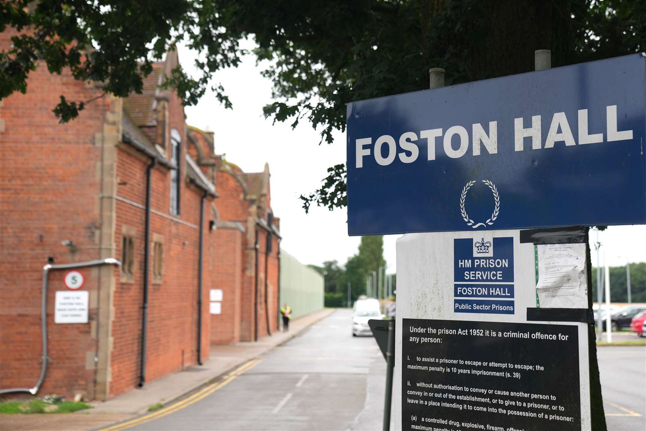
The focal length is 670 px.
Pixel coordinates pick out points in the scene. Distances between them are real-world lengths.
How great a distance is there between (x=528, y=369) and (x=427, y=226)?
1.00 metres

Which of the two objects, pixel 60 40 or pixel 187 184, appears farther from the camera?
pixel 187 184

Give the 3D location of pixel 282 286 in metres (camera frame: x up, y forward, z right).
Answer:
(-6.16, 58.41, -3.56)

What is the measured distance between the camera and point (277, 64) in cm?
1455

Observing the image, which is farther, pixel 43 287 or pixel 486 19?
pixel 43 287

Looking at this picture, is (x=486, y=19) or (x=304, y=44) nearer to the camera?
(x=486, y=19)

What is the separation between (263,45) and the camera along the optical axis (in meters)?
10.1

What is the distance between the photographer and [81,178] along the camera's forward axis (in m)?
16.2

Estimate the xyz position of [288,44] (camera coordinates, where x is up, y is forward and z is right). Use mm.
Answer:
(2927, 11523, -599)

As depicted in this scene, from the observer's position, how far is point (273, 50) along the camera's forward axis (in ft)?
37.7

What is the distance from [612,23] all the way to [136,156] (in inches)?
521

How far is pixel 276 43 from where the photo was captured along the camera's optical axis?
10.3m

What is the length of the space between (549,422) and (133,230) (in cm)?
1604

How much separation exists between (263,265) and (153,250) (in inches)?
987

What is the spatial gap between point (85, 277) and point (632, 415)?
40.7 ft

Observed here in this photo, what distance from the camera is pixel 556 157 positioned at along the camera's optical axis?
356cm

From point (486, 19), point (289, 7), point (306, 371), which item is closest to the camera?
point (486, 19)

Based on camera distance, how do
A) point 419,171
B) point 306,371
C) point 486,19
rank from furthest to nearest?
point 306,371, point 486,19, point 419,171

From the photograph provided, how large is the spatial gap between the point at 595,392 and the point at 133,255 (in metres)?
14.7

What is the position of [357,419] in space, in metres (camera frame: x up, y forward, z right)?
(-3.99, 13.15, 0.67)

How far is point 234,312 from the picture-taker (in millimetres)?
35531

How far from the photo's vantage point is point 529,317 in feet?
11.5

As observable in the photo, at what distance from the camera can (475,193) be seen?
12.6 ft
